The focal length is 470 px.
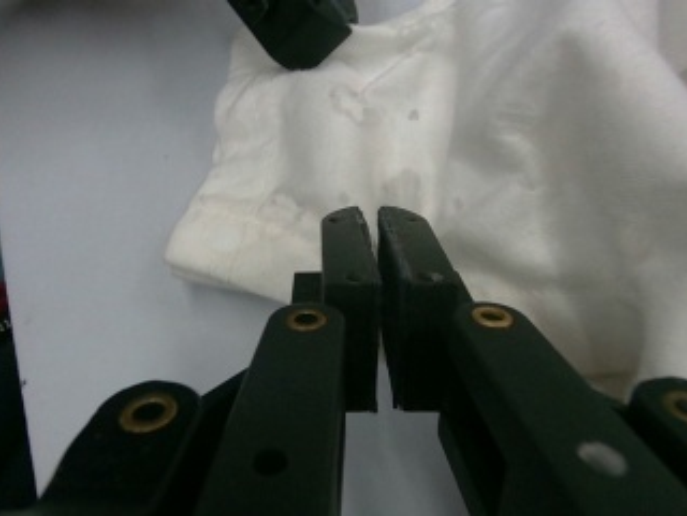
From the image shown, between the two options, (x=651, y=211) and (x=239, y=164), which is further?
(x=239, y=164)

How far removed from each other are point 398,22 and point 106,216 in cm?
10.9

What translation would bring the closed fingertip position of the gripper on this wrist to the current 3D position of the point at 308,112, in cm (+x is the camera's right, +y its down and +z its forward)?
(-1.6, -4.3, 0.5)

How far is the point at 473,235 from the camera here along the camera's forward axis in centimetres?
10.0

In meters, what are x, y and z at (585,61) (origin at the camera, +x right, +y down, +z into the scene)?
(0.049, -0.040, 0.094)

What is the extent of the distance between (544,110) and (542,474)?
0.08m

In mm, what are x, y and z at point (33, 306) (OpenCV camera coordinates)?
(-101, 16, 150)

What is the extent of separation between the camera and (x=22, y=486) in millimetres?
143

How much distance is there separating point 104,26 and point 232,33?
2.55 inches

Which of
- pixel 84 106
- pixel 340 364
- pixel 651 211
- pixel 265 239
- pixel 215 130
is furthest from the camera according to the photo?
pixel 84 106

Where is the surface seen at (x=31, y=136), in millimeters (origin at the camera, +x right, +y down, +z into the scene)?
(-122, -47, 179)

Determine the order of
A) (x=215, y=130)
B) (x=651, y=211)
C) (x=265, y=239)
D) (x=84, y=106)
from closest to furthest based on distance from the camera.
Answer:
(x=651, y=211), (x=265, y=239), (x=215, y=130), (x=84, y=106)

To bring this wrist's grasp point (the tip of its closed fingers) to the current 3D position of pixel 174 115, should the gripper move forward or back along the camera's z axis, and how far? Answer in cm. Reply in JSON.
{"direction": "forward", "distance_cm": 4.7}

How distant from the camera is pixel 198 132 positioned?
0.15 m

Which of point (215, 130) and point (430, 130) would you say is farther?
point (215, 130)

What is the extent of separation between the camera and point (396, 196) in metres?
0.11

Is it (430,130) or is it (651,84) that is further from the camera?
(430,130)

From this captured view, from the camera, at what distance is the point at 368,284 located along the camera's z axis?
0.252ft

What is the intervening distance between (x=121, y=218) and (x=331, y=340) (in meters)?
0.11

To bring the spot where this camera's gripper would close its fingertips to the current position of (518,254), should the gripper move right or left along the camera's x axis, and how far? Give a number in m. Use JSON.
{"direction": "right", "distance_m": 0.028}

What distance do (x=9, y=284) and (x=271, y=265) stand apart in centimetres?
11.0

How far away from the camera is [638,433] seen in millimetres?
58

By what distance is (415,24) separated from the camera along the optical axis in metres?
0.12

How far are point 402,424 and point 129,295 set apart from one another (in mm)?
89

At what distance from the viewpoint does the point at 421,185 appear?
108mm

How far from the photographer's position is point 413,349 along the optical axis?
0.08 meters

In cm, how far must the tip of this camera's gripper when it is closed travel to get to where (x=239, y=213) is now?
3.8
